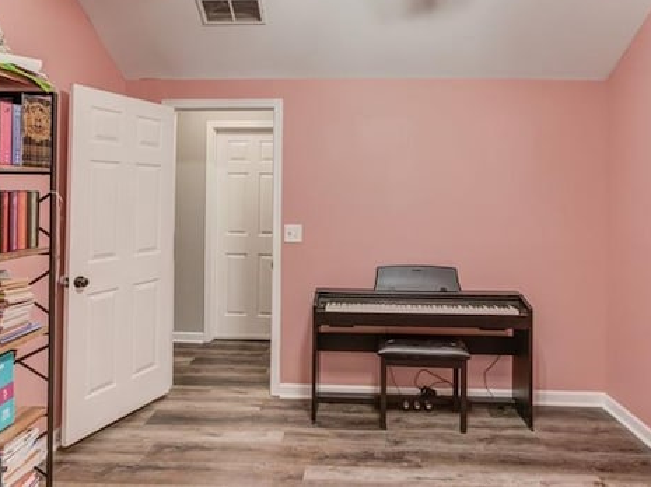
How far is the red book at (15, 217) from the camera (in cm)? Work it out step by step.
Endpoints: (14, 191), (14, 250)
True span ~ 23.9 cm
Span in pixels = 250 - 191 = 59 px
Focal length ~ 450 px
Distance = focal length * true span / span in pixels = 450 * 23.9 / 59 = 182.3 cm
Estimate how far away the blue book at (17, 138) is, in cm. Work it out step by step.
Endpoints: (17, 103), (17, 165)
True span ~ 24.9 cm
Span in pixels = 165 - 103 = 62 px
Distance = focal length * true span / span in pixels = 450 * 24.9 / 62 = 180.7 cm
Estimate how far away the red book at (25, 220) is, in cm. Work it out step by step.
Endpoints: (26, 191), (26, 248)
True span ~ 23.8 cm
Span in pixels = 248 - 191 = 57 px
Distance = focal length * true span / span in pixels = 450 * 23.8 / 57 = 187.9 cm
